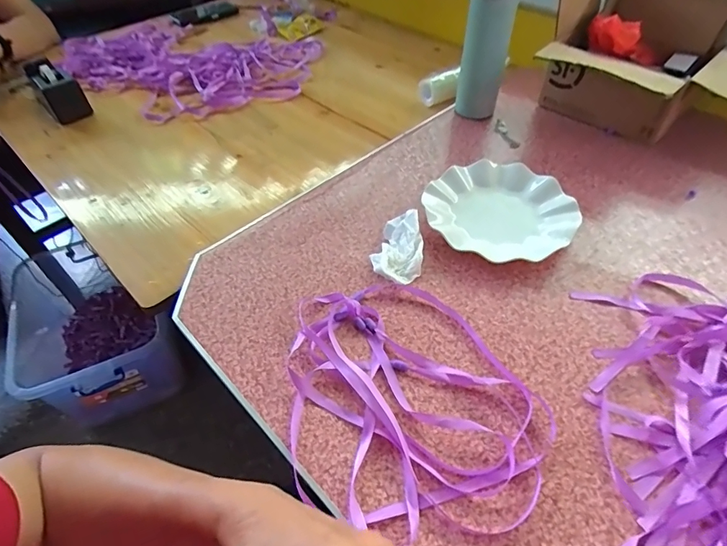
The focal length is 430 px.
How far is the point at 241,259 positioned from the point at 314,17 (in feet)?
2.51

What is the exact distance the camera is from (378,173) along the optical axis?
634mm

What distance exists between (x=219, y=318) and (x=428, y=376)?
0.765ft

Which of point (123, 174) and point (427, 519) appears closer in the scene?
point (427, 519)

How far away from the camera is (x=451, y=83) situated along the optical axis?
0.77 meters

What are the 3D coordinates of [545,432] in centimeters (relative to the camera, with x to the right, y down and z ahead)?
(16.2, 14.1, 38.4)

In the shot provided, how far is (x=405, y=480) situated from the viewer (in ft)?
1.18

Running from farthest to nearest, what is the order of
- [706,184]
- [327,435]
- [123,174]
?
[123,174] → [706,184] → [327,435]

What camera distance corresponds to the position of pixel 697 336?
42.4 cm

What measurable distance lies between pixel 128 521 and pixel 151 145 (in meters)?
0.70

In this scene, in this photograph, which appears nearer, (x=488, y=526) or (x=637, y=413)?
(x=488, y=526)

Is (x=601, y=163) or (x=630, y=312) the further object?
(x=601, y=163)

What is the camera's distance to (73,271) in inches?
52.19

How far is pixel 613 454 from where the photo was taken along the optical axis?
37.0 cm

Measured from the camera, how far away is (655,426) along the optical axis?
1.248ft

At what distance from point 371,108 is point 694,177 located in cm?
59.6

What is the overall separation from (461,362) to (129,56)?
3.332ft

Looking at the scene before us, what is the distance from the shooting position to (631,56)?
67.5 centimetres

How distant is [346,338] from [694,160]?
1.910 feet

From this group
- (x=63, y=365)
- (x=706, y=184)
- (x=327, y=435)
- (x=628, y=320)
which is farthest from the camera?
(x=63, y=365)

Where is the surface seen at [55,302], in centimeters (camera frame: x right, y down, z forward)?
(-96.1, 9.3, 135.2)

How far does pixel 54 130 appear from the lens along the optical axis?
0.81 metres

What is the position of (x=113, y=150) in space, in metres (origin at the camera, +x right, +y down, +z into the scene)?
(-0.476, -0.234, 0.826)
